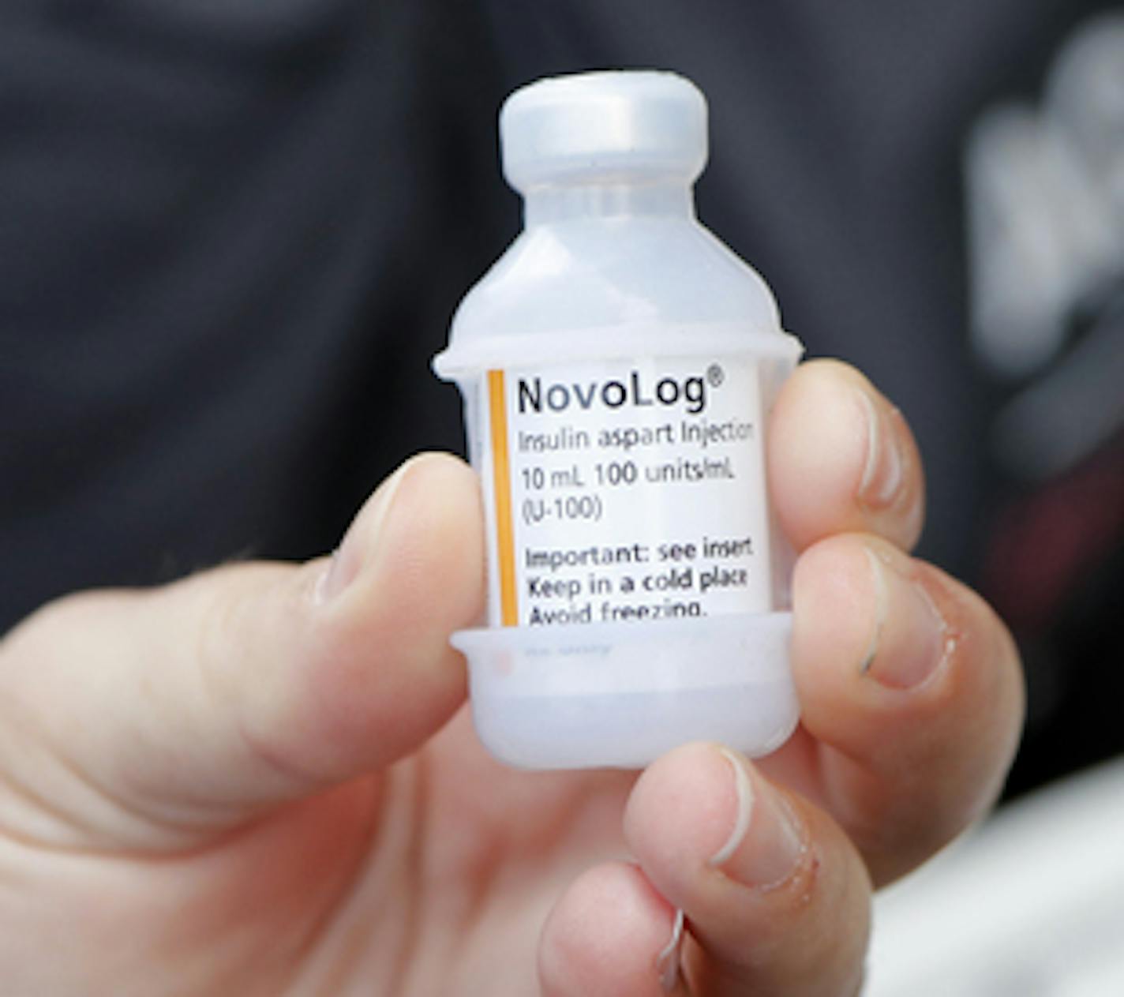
> What's the camera depth reading for the vial label seen at (x=625, y=491), in cm?
Roughly 16.4 cm.
> What's the camera's distance to the vial base, in cm?
It's roughly 16.4 cm from the lens.
> distance from camera to the orange stripe on label seen at (x=501, y=499), in cm?
Close to 17.0 cm.
> need distance the surface at (x=526, y=354) to the vial base seen at (x=628, y=690)
Measure in cm.
Around 2.6 cm, point to point.
> What's the spatial distance between the insulin vial seen at (x=620, y=443) and the white plastic cap seen at (x=602, y=129), in cm?
About 2.4 cm apart.
